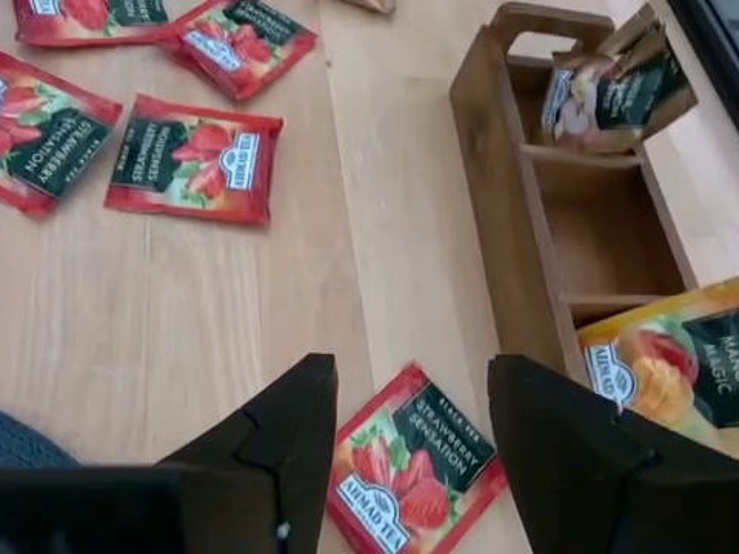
For this image, determine the depth of the wooden tray at <544, 231>. Answer: about 21.7 centimetres
camera-to-spot at <647, 197> minus camera-to-spot at <168, 307>? Answer: about 3.3 centimetres
distance from camera to the red strawberry sachet at <411, 463>? Answer: about 20.3 centimetres
Measure the straight-line distance from the spot at <168, 307> to the red strawberry sachet at <411, 463>. Answer: about 12.2 centimetres
Is the spot at <45, 343> less than 10 centimetres away from where the picture was taken? Answer: no
